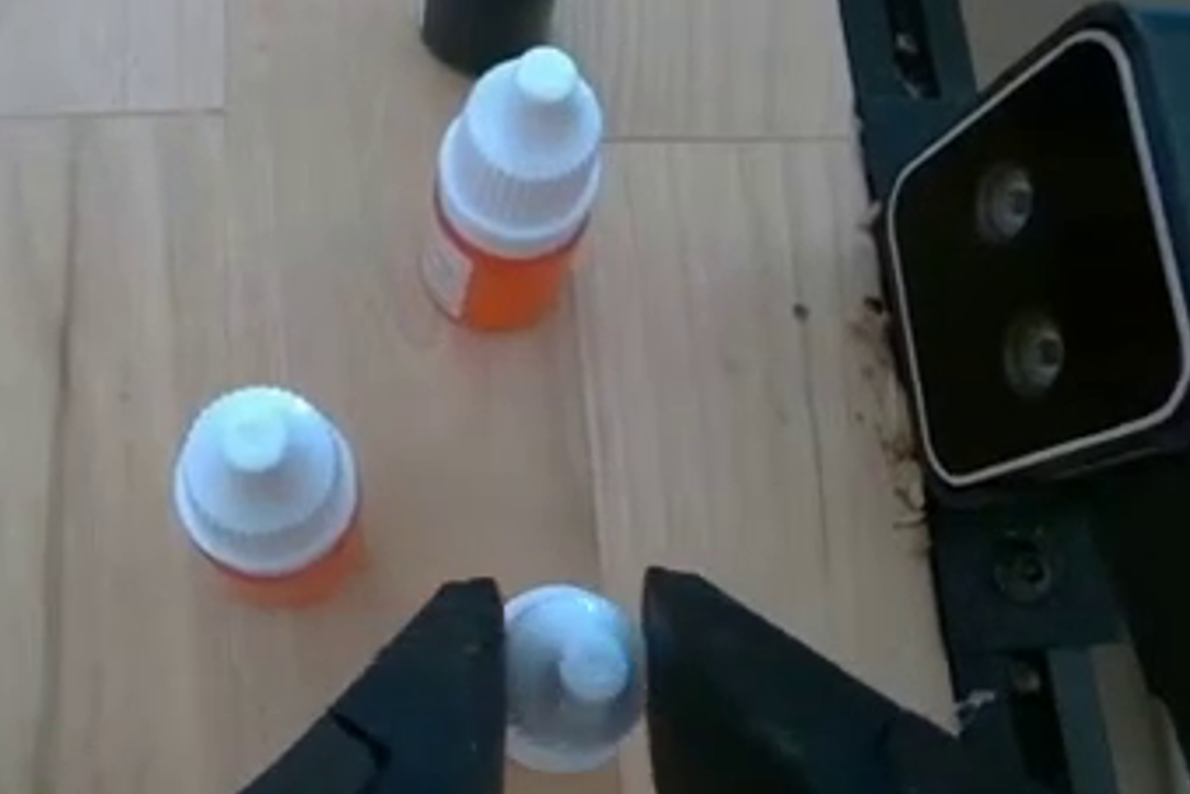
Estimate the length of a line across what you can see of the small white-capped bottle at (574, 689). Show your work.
Real size: about 1.6 cm
Edge pixels: (574, 589), (574, 771)
Apparent size = 771 - 589 = 182 px
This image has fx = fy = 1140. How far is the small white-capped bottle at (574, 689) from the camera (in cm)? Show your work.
Distance from the camera = focal length * real size / apparent size = 1140 * 1.6 / 182 = 10.0 cm
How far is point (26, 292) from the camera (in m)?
0.149
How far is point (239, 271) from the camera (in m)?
0.153
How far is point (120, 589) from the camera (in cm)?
14.0
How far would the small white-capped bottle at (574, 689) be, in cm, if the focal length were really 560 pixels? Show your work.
Distance from the camera = focal length * real size / apparent size = 560 * 1.6 / 182 = 4.9 cm
